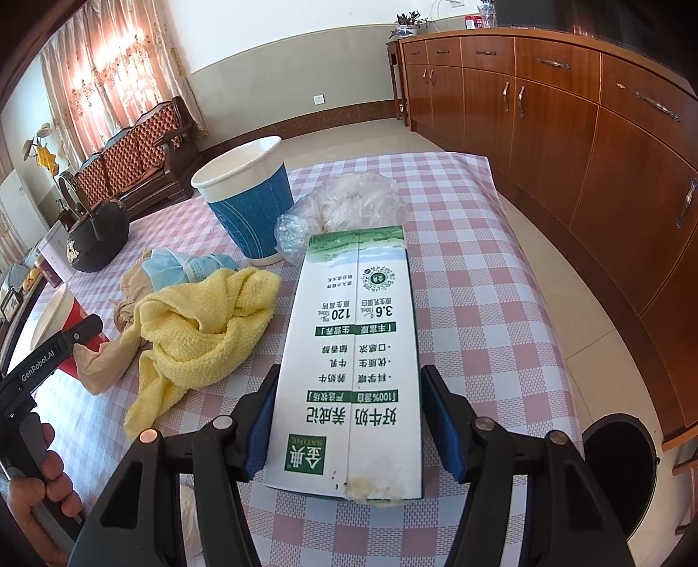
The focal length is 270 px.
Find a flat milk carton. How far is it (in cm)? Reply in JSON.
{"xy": [356, 345], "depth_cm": 10.1}
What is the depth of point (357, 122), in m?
2.083
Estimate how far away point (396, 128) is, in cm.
182.7
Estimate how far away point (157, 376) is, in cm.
12.6
